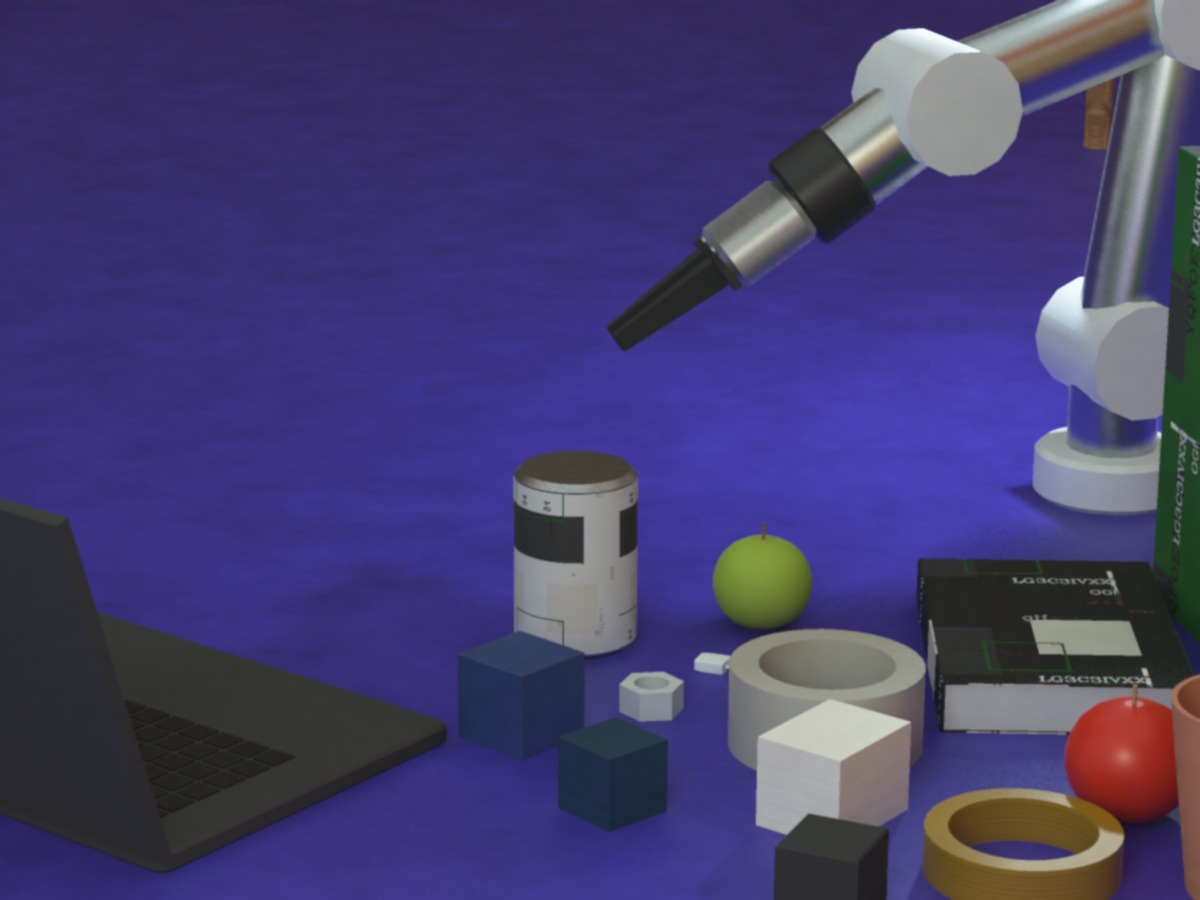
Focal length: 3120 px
Along the viewing direction, how far away is the block at (520, 694), in meters? Tell me briefly. Answer: Around 1.70 meters.
Check the photo: how much farther is the surface at (458, 176) than the surface at (1017, 644), in meters? Tell me briefly. Answer: 1.31 meters, approximately.
What distance is the plug at (712, 663) from the camera at, in meters? Tell me briefly. Answer: It's 1.83 meters away.
nearer the camera? the surface at (1034, 607) or the surface at (1188, 797)
Tell me briefly. Answer: The surface at (1188, 797) is closer to the camera.
How far does the book at (1042, 641) lie from the point of view of this shot, in meters? Tell me briefly. Answer: Roughly 1.81 meters.
Which lies at a shorter distance from the camera: the surface at (590, 506) or the surface at (841, 343)? Tell me briefly. Answer: That would be the surface at (590, 506).
Please report the distance between the lens and the surface at (1070, 758). Give it in meters. Tell me briefly. Answer: I'd say 1.63 meters.
Measure how far the plug at (712, 663) and the book at (1042, 641) are from each other. Give it in meters. Tell me briefly. Answer: Just about 0.19 meters.
